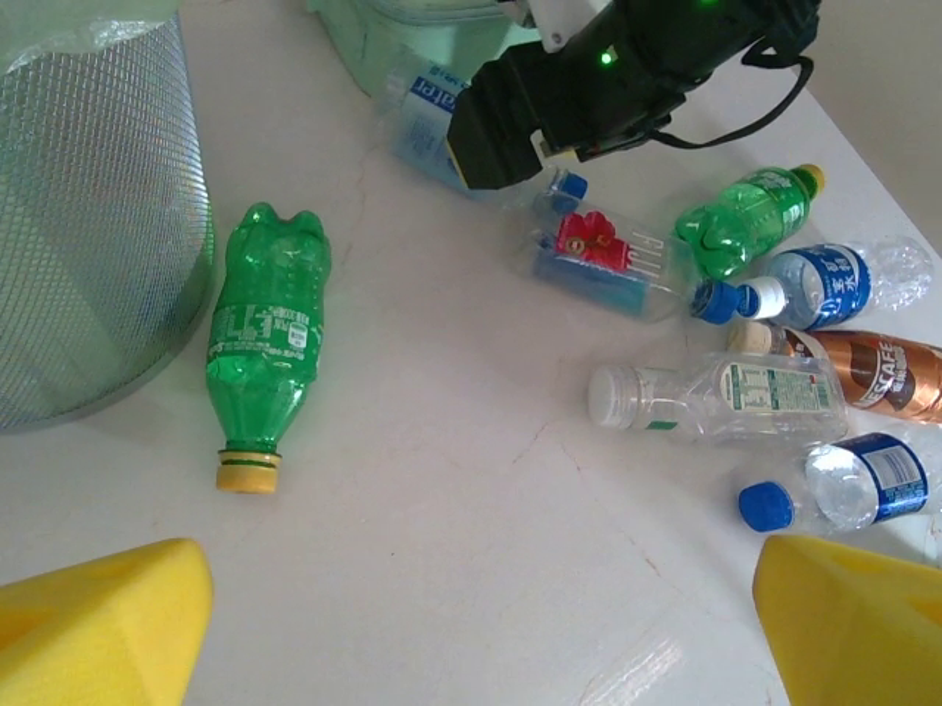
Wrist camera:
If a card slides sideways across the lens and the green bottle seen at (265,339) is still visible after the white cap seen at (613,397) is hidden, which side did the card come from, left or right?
Right

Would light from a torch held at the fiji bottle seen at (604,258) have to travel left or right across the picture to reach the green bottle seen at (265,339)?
Left

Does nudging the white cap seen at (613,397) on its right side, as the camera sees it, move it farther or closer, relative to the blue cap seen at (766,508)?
Farther

